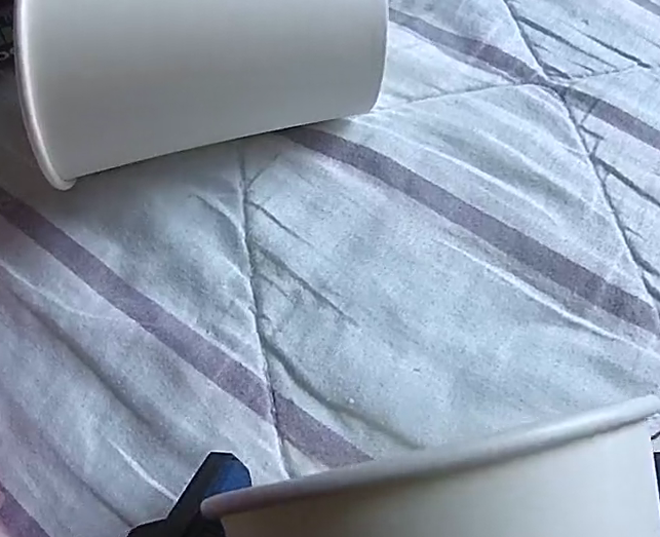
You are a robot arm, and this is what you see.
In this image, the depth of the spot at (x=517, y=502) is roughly 6.5cm.
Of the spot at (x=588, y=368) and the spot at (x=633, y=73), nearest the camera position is the spot at (x=588, y=368).
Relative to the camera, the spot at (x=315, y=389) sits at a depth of 14.0cm.
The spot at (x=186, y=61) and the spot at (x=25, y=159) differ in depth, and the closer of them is the spot at (x=186, y=61).
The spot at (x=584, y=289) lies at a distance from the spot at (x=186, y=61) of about 11.1cm.
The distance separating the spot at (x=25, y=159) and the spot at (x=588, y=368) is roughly 17.2cm.
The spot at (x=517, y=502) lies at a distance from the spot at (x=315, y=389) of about 7.9cm.
